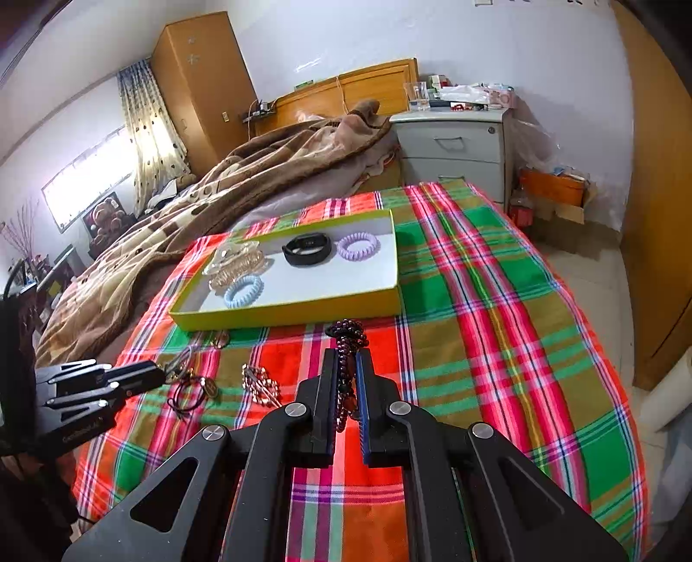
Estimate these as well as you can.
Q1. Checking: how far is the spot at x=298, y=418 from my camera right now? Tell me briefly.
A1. From the viewpoint of this photo, the spot at x=298, y=418 is 70 millimeters away.

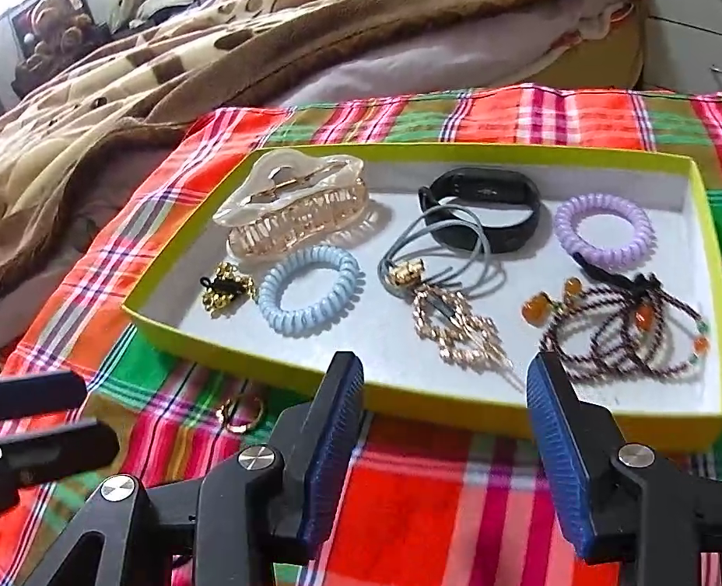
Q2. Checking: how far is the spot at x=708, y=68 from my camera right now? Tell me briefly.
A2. From the viewpoint of this photo, the spot at x=708, y=68 is 609 millimeters away.

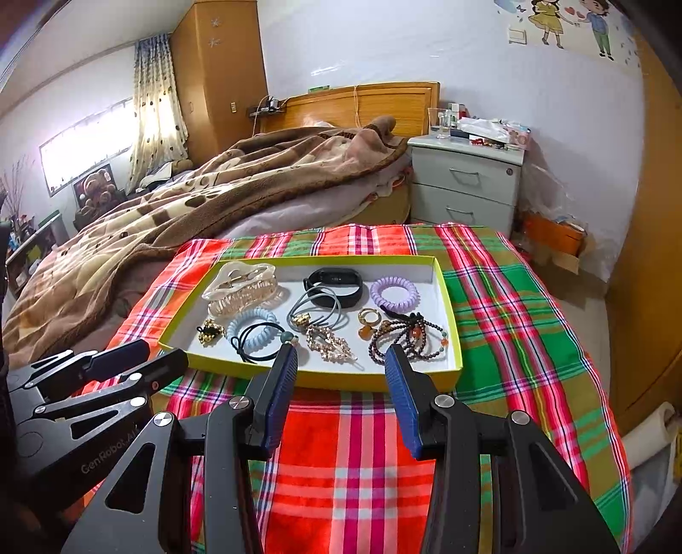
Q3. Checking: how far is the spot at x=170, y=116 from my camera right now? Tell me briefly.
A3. From the viewpoint of this photo, the spot at x=170, y=116 is 1704 millimeters away.

